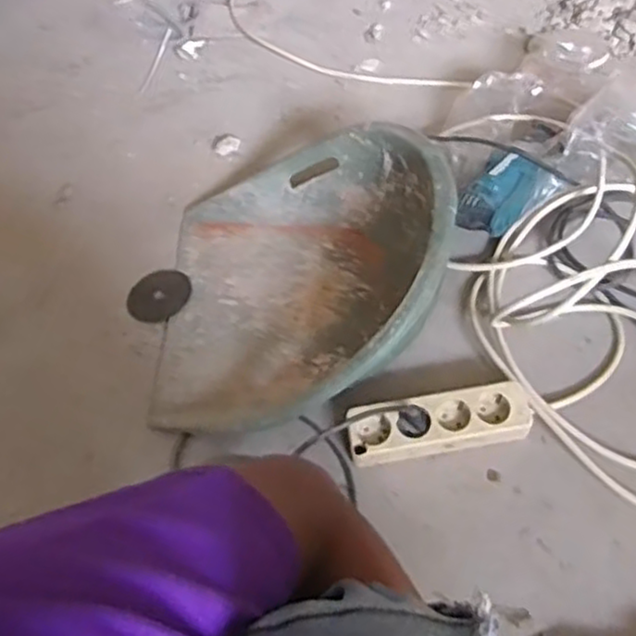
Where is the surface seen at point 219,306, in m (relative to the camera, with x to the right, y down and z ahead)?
(-0.130, -0.019, 0.958)

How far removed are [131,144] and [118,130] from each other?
54 mm

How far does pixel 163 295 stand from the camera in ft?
3.217

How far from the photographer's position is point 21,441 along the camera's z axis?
0.866 metres

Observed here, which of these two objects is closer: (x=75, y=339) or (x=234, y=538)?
(x=234, y=538)

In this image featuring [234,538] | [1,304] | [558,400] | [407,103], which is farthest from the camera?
[407,103]

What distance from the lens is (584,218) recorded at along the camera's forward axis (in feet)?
3.115

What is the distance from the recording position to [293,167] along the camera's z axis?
1.045 m

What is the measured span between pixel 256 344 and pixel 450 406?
0.852 ft

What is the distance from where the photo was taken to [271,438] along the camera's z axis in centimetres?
80.3

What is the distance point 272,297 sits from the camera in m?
0.960

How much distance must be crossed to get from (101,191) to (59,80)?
0.378 meters

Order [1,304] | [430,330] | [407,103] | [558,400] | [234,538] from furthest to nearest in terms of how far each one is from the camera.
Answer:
[407,103] > [1,304] > [430,330] > [558,400] > [234,538]

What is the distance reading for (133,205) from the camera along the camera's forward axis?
110.2 cm

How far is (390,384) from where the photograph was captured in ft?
2.888

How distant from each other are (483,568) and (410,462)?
5.04 inches

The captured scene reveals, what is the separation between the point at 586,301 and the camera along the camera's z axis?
90.9 cm

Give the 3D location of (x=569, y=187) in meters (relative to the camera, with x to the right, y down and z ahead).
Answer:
(0.362, -0.189, 0.992)

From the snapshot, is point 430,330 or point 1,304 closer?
point 430,330

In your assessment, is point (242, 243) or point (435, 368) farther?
point (242, 243)

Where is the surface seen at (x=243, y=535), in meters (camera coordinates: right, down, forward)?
(-0.031, 0.091, 0.315)

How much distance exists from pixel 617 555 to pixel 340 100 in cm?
83.5

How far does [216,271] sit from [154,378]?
0.180 meters
